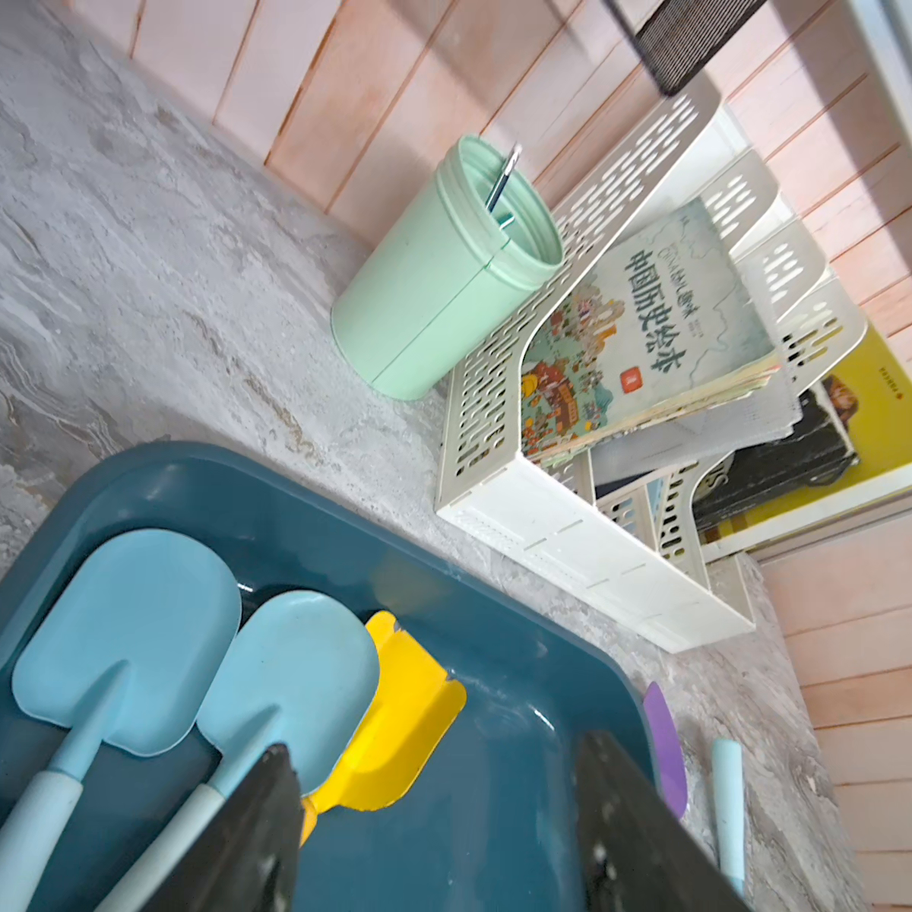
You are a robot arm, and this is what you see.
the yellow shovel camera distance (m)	0.287
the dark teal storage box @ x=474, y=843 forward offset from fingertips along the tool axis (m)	0.107
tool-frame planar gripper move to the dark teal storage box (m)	right 0.020, down 0.223
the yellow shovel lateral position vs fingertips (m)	left 0.012
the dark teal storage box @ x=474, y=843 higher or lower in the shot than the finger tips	lower
